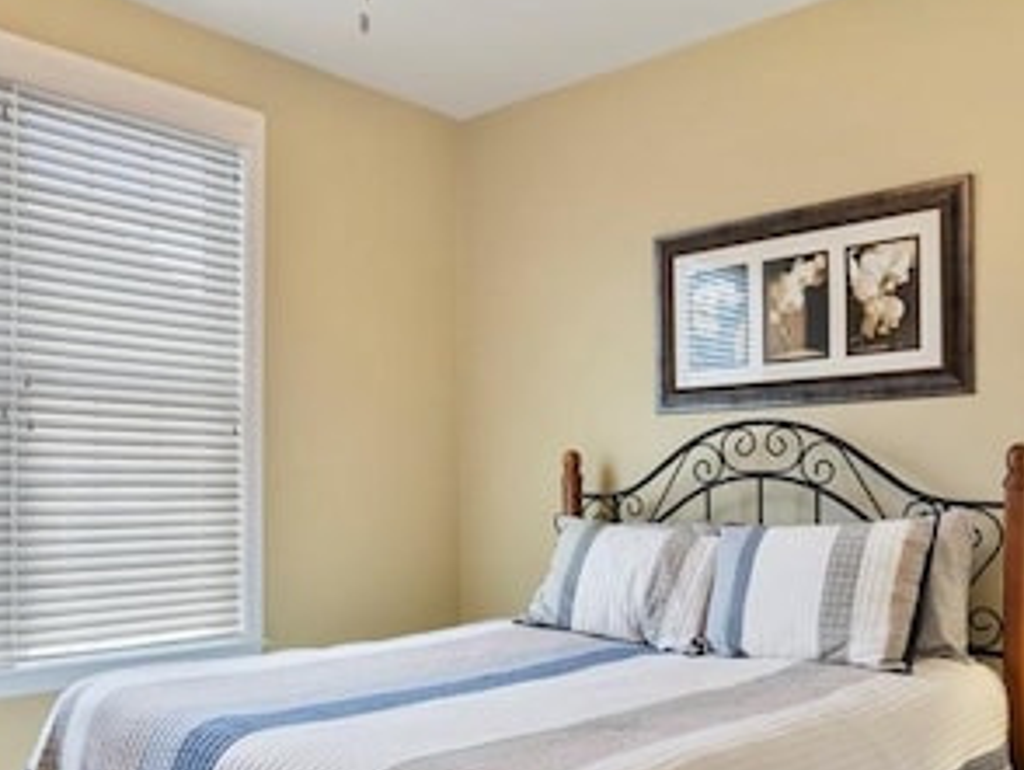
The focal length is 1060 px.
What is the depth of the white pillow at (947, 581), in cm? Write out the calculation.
Endpoints: (957, 506), (942, 657)
True span ≈ 39.6 cm
Span in the image = √((957 - 942)² + (657 - 506)²) = 152 px
Distance = focal length · true span / span in the image = 1060 · 39.6 / 152 = 276.2 cm
